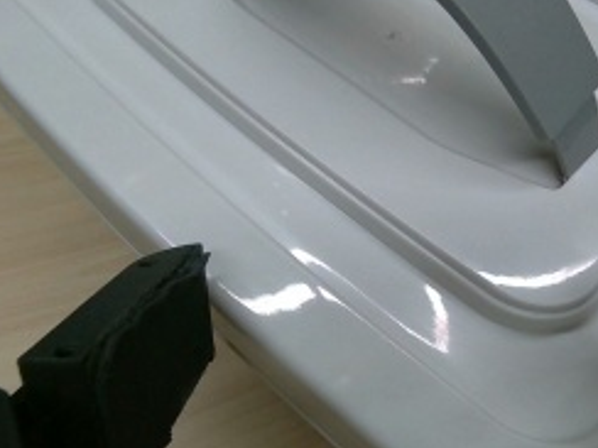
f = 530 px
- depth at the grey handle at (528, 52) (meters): 0.112
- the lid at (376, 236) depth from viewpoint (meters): 0.123
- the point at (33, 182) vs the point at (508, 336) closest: point at (508, 336)
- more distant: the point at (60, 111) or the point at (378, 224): point at (60, 111)
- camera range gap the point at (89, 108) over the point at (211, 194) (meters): 0.023
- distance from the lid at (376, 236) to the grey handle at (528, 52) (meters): 0.053
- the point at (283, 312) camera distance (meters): 0.098
